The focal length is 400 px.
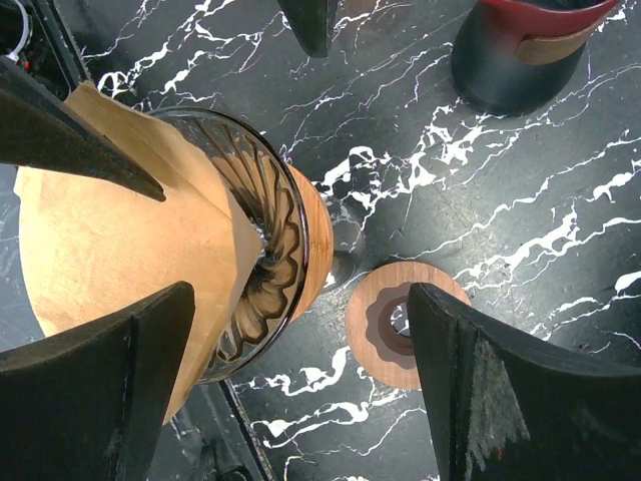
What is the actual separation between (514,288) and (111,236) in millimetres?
285

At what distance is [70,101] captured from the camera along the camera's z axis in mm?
135

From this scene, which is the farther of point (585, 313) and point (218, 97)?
point (218, 97)

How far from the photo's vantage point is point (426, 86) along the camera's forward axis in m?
0.325

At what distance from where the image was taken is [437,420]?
115 millimetres

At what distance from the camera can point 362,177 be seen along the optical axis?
0.338 m

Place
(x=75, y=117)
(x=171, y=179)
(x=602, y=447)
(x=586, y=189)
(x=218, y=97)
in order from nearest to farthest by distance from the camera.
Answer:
(x=602, y=447) → (x=75, y=117) → (x=171, y=179) → (x=586, y=189) → (x=218, y=97)

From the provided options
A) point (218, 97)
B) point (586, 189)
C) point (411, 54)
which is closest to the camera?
point (586, 189)

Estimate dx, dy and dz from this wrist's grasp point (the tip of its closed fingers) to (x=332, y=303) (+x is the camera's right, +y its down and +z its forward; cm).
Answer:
(1.8, 3.5, 19.7)

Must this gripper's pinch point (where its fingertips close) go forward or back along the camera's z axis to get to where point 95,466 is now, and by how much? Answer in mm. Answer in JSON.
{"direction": "back", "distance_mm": 68}

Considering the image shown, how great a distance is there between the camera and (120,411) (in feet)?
0.300

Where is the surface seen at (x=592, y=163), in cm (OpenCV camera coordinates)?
(20.6, -6.1, 29.6)

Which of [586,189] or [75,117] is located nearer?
[75,117]

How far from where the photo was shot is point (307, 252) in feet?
0.462

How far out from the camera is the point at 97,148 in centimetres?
10.8

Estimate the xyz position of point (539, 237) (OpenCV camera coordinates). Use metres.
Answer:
(0.171, -0.005, 0.306)

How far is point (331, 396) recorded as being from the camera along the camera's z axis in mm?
348

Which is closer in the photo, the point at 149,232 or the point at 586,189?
the point at 149,232

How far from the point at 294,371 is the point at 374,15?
31.8 centimetres

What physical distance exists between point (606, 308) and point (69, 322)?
13.65 inches

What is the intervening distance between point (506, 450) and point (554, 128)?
29.8cm

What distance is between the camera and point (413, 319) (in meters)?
0.141

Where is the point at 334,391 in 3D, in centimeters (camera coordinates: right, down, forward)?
(1.1, 13.0, 34.7)

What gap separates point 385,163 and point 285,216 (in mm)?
202

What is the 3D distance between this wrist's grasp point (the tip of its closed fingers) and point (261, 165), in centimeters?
5.0

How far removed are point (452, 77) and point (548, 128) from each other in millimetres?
85

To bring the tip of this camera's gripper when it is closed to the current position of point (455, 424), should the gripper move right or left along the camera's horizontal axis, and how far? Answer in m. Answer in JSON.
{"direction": "right", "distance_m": 0.043}
